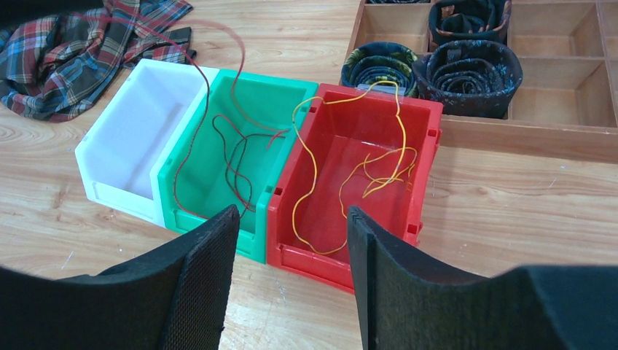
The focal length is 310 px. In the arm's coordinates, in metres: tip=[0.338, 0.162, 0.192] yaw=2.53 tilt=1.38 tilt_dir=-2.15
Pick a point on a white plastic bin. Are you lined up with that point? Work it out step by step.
White plastic bin: pixel (123, 149)
Spot straight below the gripper: (331, 275)
Gap right in the image ≈ -0.255 m
Gap up in the image ≈ 0.161 m
Image right, in the arm's axes = (cos(yaw), sin(yaw)) = (cos(2.53), sin(2.53)) = (-0.819, 0.574)
Image up, in the arm's axes = (-sin(yaw), cos(yaw)) = (-0.574, -0.819)
Move = gap right × image right + gap up × image up = -0.255 × (-0.819, 0.574) + 0.161 × (-0.574, -0.819) = (0.116, -0.278) m
New position = tip + move = (0.338, 0.162) + (0.116, -0.278) = (0.454, -0.116) m
Length of the move = √(0.116² + (-0.278)²) = 0.301 m
Lined up (within 0.02 m)? 0.301 ≥ 0.02, so no
